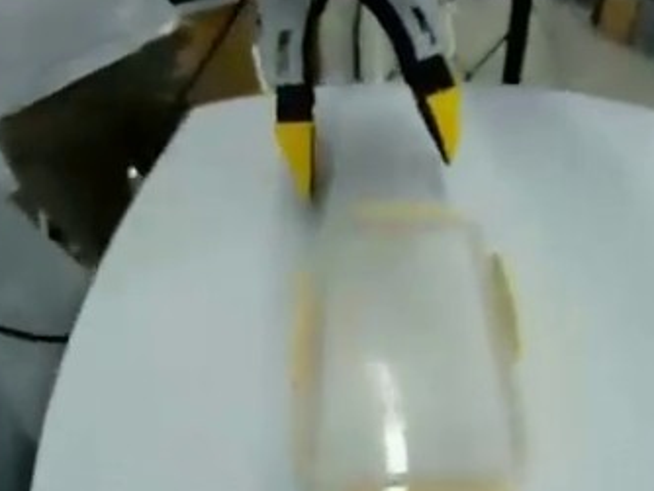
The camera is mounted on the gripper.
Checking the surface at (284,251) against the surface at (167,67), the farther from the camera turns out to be the surface at (167,67).
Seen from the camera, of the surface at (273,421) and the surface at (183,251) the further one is the surface at (183,251).
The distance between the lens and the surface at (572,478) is 13.6 centimeters.
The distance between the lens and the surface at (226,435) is 17.9 centimeters.
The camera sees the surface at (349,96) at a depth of 43.6 centimeters.
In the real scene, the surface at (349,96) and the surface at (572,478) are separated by 40.8 centimeters, point to point.
